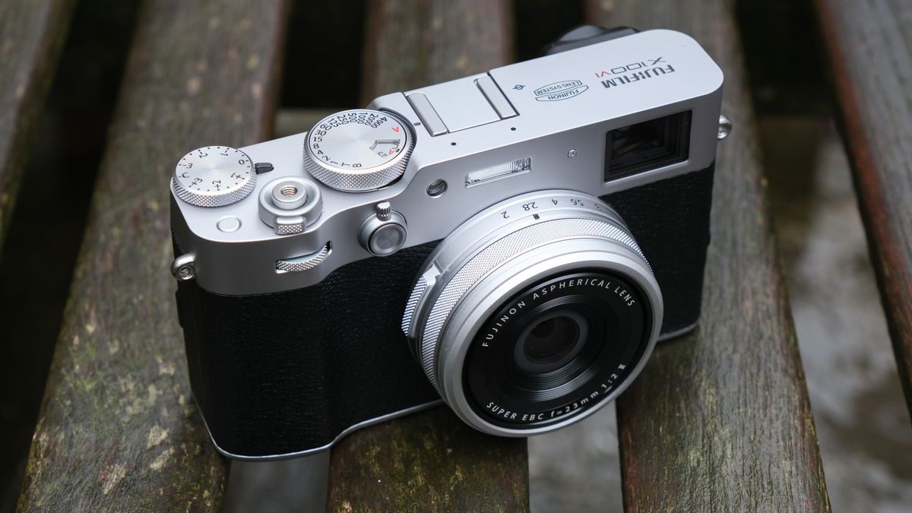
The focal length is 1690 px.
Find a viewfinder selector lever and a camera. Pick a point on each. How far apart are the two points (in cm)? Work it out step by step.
Viewfinder selector lever: pixel (383, 231), depth ≈ 36.4 cm
Camera: pixel (453, 249), depth ≈ 37.5 cm
Gap across the image ≈ 1.6 cm
Depth gap = 37.5 − 36.4 = 1.1 cm
Straight-line distance = √(gap across the image² + depth gap²) = √(1.6² + 1.1²) = 1.9 cm
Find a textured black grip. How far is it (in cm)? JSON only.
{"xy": [363, 339], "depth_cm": 39.1}
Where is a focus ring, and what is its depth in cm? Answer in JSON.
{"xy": [501, 257], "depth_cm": 37.2}
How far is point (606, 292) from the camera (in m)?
0.384
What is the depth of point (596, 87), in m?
0.378
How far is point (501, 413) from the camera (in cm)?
39.6
